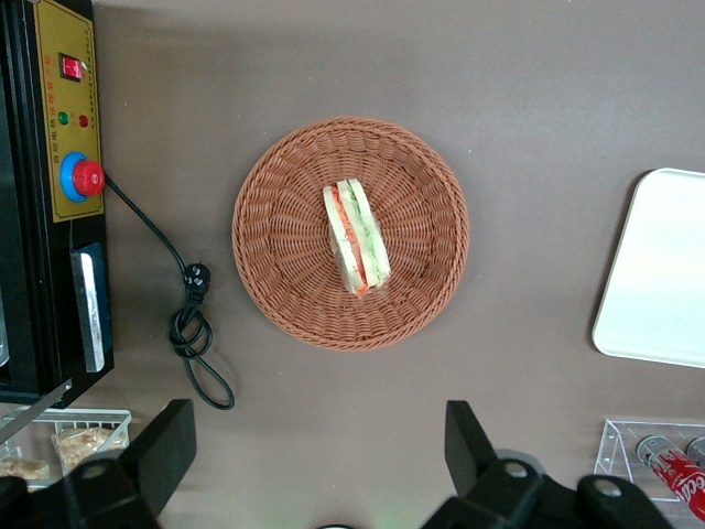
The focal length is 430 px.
[request] Determine the distance from the brown desk at (x=529, y=99) to the round reddish-brown woven wicker basket at (x=277, y=237). (in inches) Tell me briefly.
[reply] 14.5 inches or so.
[request] Determine the distance from the spot at pixel (x=246, y=276) to the spot at pixel (x=463, y=344). (in inches) Tell me briefly.
[reply] 12.6 inches or so.
[request] Determine the distance from the spot at pixel (x=33, y=460) to the spot at pixel (x=579, y=52). (in inches) Tell me briefly.
[reply] 38.4 inches or so.
[request] Determine the distance from the spot at pixel (x=137, y=274) to the spot at pixel (x=508, y=391). (in inches) Tell me briefly.
[reply] 22.3 inches or so.
[request] Tell me the distance between the camera and the round reddish-brown woven wicker basket at (x=277, y=237). (in inches) Tell me briefly.
[reply] Estimated at 22.5 inches.
[request] How far away does the brown desk at (x=529, y=99) sit from the point where this was shot in inches? Tell me briefly.
[reply] Estimated at 21.2 inches.
[request] please estimate depth for the spot at pixel (x=33, y=460)
(in inches) Answer in a sentence.
[reply] It's roughly 26.2 inches from the lens.
